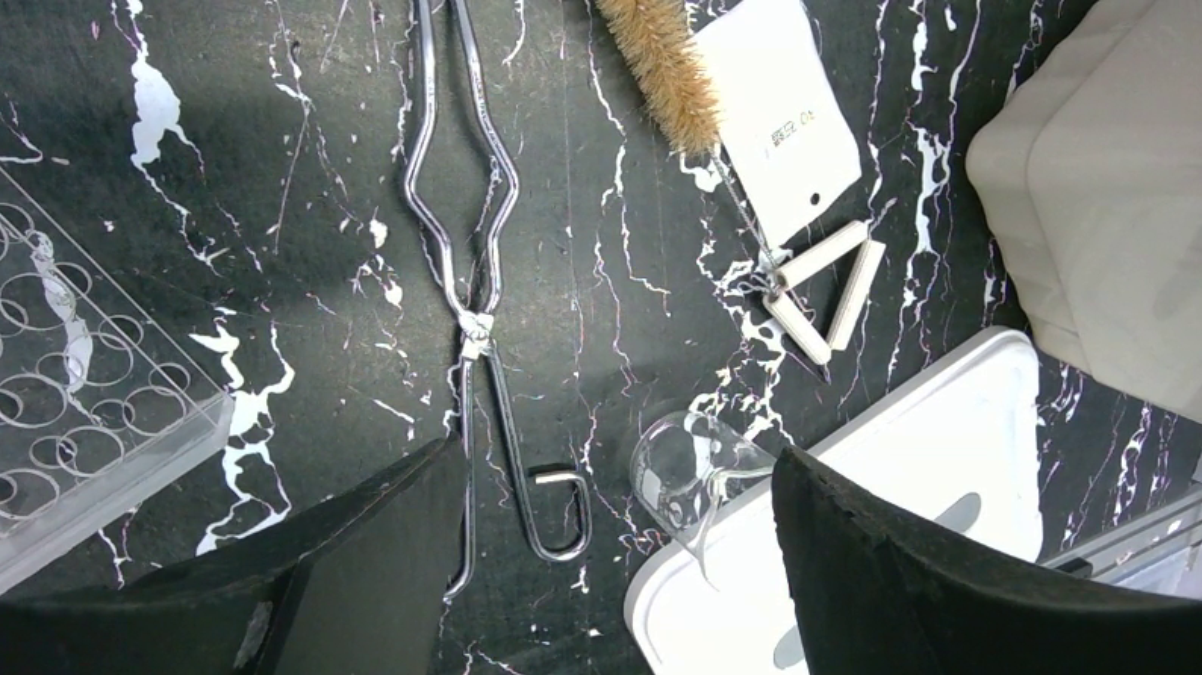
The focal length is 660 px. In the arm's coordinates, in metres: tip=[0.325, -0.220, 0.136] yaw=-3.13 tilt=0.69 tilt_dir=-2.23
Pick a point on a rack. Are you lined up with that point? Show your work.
Rack: at (85, 409)
Spot straight below the gripper: (483, 325)
Error right in the picture: about -0.124 m
Error up in the picture: about -0.013 m
Picture right, in the arm's axes = (cos(yaw), sin(yaw)) = (cos(-3.13), sin(-3.13)) = (-1.000, -0.012)
Picture up, in the arm's axes = (-sin(yaw), cos(yaw)) = (0.012, -1.000)
Move = error right * picture right + error up * picture up = -0.124 * (-1.000, -0.012) + (-0.013) * (0.012, -1.000) = (0.124, 0.014) m
Goal = tip + move = (0.325, -0.220) + (0.124, 0.014) = (0.449, -0.206) m
Distance to move = sqrt(0.124^2 + 0.014^2) = 0.125 m
Lined up (within 0.02 m)? 0.125 >= 0.02, so no
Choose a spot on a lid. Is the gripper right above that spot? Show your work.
Lid: at (918, 485)
Spot straight below the gripper: (483, 325)
Error right in the picture: about 0.248 m
Error up in the picture: about -0.128 m
Picture right, in the arm's axes = (cos(yaw), sin(yaw)) = (cos(-3.13), sin(-3.13)) = (-1.000, -0.012)
Picture up, in the arm's axes = (-sin(yaw), cos(yaw)) = (0.012, -1.000)
Move = error right * picture right + error up * picture up = 0.248 * (-1.000, -0.012) + (-0.128) * (0.012, -1.000) = (-0.250, 0.125) m
Goal = tip + move = (0.325, -0.220) + (-0.250, 0.125) = (0.075, -0.095) m
Distance to move = sqrt((-0.250)^2 + 0.125^2) = 0.280 m
Lined up (within 0.02 m)? 0.280 >= 0.02, so no
